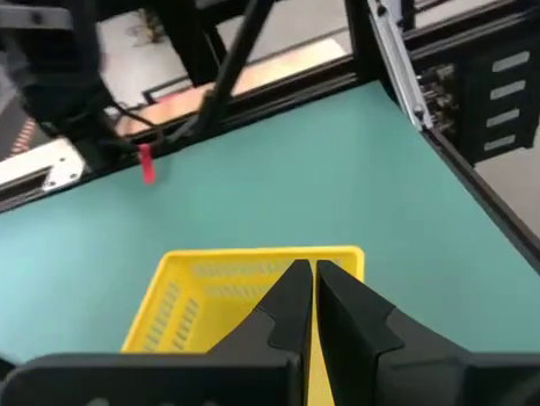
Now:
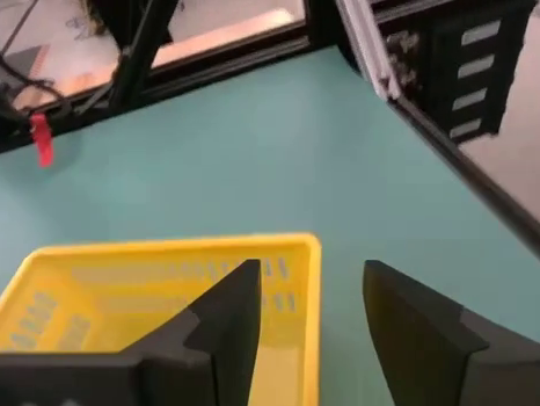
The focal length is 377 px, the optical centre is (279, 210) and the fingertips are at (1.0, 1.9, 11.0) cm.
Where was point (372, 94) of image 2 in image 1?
[409, 125]
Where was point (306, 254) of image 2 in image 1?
[354, 260]
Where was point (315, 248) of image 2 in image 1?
[360, 257]
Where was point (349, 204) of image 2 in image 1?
[387, 219]
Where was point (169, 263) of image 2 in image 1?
[259, 264]
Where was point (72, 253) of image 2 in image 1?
[194, 256]
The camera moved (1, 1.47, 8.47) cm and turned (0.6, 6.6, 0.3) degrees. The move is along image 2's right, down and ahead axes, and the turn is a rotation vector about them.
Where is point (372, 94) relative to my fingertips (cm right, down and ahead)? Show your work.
Same point in image 1: (409, 125)
Lens distortion: small
With the camera's turn undone = (409, 125) rotated by (-0.6, -6.6, -0.3) degrees = (361, 131)
Disparity in y = 131 - 94 = 37 px
Pixels from centre = 131 - 210 = -79 px
Depth = (focal length * move down - pixels from centre * move ahead) / disparity = (377 * 1.47 - (-79) * 8.47) / 37 = (554.19 - (-669.13)) / 37 = 1223.32 / 37 = 33.1 cm
Right of the camera = (x - centre x) * depth / focal length = (372 - 279) * 33.1 / 377 = 8.2 cm
Down from the camera = (y - centre y) * depth / focal length = (94 - 210) * 33.1 / 377 = -10.2 cm
Offset = (right, down, depth) - fingertips = (8.2, -10.2, 33.1) - (1.0, 1.9, 11.0) = (7.2, -12.1, 22.1) cm
If I closed now, would that point be between the fingertips? no
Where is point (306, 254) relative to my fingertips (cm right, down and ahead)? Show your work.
Same point in image 1: (354, 260)
Lens distortion: small
With the camera's turn undone = (354, 260) rotated by (-0.6, -6.6, -0.3) degrees = (310, 263)
Disparity in y = 263 - 254 = 9 px, too small to triangulate
Estimated depth: about 16.0 cm
Right of the camera = (x - centre x) * depth / focal length = (306 - 279) * 16.0 / 377 = 1.1 cm
Down from the camera = (y - centre y) * depth / focal length = (254 - 210) * 16.0 / 377 = 1.9 cm
Offset = (right, down, depth) - fingertips = (1.1, 1.9, 16.0) - (1.0, 1.9, 11.0) = (0.1, 0.0, 5.0) cm
If I closed now, would that point be between the fingertips? no
